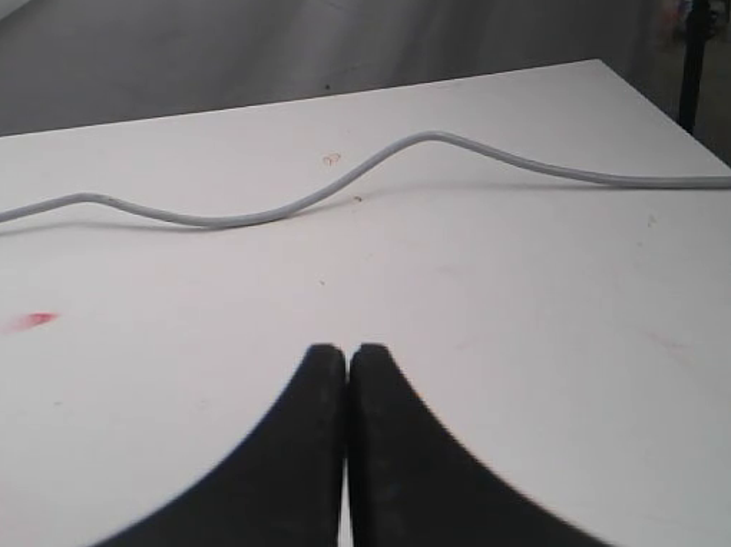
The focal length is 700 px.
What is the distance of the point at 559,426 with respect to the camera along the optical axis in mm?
344

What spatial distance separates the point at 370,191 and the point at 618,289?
0.631 ft

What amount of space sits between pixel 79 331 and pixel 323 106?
0.33 meters

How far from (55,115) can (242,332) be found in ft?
2.17

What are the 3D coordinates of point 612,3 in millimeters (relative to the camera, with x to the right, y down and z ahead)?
(336, -368, 965)

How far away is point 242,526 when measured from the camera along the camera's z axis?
6.4 centimetres

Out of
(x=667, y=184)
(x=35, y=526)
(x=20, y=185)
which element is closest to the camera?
(x=35, y=526)

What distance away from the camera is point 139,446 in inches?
13.68

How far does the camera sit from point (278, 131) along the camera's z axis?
62.2cm

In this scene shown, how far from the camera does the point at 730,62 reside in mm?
2634

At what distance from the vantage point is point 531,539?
63mm

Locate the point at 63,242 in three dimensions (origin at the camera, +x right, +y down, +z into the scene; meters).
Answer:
(-0.215, -0.022, 0.497)

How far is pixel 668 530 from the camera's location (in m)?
0.30

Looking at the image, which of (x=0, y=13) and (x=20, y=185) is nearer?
(x=20, y=185)

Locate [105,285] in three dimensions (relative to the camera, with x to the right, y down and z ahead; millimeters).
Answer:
(-169, 8, 454)

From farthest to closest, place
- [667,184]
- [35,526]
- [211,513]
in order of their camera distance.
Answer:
[667,184]
[35,526]
[211,513]

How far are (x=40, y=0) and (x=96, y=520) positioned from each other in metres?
0.73

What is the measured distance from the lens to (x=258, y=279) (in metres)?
0.45

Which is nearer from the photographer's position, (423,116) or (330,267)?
(330,267)

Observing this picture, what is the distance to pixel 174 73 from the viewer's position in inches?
36.24

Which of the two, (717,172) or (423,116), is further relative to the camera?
(423,116)

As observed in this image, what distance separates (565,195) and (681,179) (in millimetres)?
81
